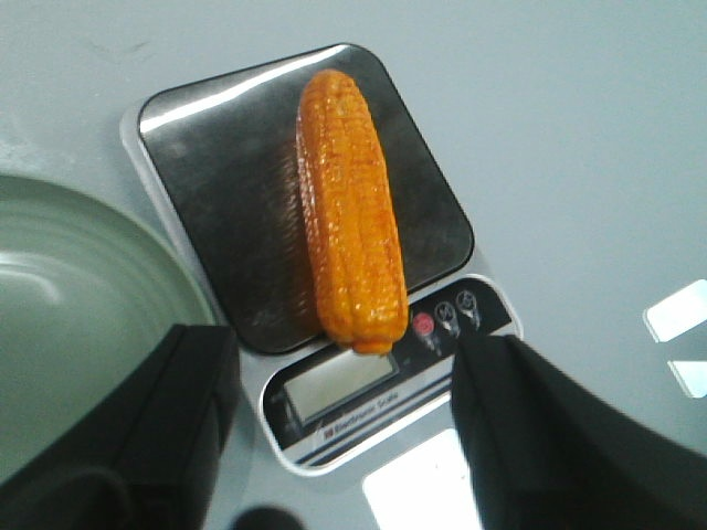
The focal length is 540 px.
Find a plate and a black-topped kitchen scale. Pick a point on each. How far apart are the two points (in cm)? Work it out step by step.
Plate: pixel (94, 287), depth ~ 25.8 cm
Black-topped kitchen scale: pixel (210, 142), depth ~ 26.2 cm
Difference in the image plane ~ 8.8 cm
Depth difference = 26.2 - 25.8 = 0.4 cm
Total distance = sqrt(difference in the image plane**2 + depth difference**2) = sqrt(8.8**2 + 0.4**2) = 8.8 cm
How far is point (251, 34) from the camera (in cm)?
32.6
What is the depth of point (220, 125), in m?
0.266
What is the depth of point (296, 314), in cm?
25.0
